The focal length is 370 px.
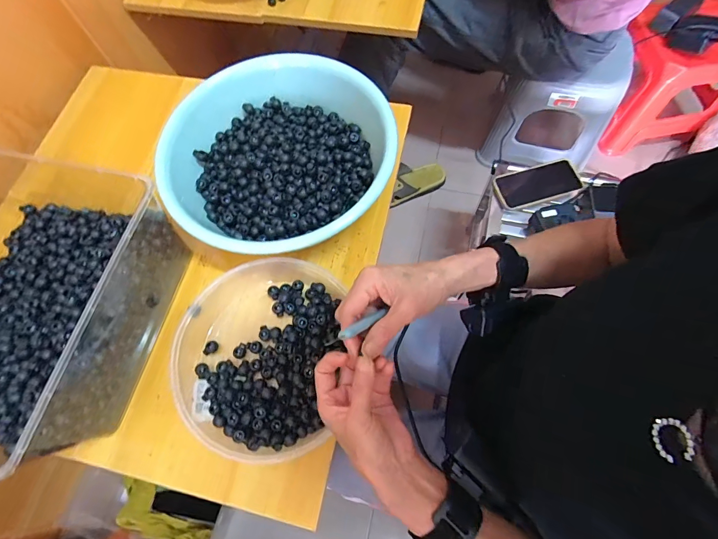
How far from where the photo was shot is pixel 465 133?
53.21 inches

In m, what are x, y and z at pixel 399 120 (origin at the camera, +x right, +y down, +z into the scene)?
(0.068, -0.247, 0.612)

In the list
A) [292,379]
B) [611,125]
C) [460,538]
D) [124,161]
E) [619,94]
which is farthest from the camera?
[611,125]

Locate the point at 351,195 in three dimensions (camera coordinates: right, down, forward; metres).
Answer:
(-0.010, -0.098, 0.487)

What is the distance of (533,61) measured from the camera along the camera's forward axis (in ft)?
2.49

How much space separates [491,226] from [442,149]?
507 mm

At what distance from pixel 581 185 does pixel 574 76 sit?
0.947ft

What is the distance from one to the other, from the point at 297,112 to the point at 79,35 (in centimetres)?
48.1

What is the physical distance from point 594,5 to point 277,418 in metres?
0.87

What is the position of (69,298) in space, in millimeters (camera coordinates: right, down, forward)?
(-341, 35, 435)

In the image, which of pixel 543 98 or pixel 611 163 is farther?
pixel 611 163

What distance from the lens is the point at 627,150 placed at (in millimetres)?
1114

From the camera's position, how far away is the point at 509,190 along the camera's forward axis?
28.68 inches

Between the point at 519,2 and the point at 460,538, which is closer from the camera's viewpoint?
the point at 460,538

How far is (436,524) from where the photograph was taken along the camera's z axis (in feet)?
0.98

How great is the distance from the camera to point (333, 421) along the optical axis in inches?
13.04

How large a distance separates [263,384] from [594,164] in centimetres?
115.4

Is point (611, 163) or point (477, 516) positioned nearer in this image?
point (477, 516)

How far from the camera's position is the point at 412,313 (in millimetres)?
314

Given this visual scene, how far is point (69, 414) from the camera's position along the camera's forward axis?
1.191 feet

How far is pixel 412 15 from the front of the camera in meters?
0.68

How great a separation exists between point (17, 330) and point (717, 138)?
148.1 cm

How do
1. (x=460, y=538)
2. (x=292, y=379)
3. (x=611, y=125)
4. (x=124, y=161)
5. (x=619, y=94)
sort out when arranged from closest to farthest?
(x=460, y=538)
(x=292, y=379)
(x=124, y=161)
(x=619, y=94)
(x=611, y=125)
